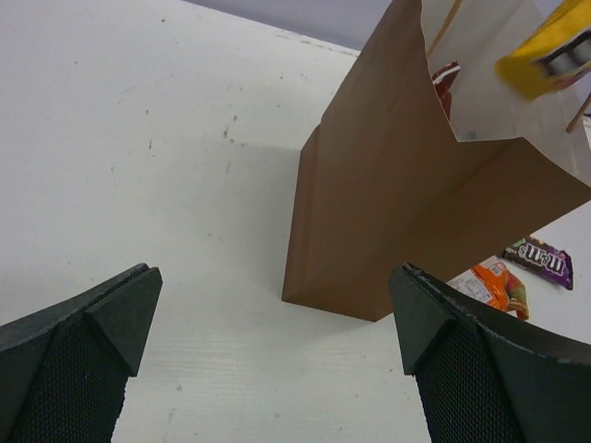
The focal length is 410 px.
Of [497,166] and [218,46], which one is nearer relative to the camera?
[497,166]

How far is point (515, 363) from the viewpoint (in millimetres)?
74

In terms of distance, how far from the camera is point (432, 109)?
0.225m

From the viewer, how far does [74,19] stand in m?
0.505

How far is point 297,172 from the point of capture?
51.3cm

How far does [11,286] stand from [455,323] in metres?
0.380

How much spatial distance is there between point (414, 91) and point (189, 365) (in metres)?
0.296

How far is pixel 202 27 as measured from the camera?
0.577 meters

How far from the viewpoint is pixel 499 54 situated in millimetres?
362

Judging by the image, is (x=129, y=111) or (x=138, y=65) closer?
(x=129, y=111)

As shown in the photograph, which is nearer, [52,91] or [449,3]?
[449,3]

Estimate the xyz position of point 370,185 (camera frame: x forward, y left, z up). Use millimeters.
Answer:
(292, -54, 26)

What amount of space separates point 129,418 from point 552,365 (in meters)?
0.351

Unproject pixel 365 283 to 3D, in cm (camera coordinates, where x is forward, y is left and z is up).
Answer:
(36.9, -6.3, -5.7)

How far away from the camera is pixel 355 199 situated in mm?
309

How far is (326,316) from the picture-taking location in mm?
436
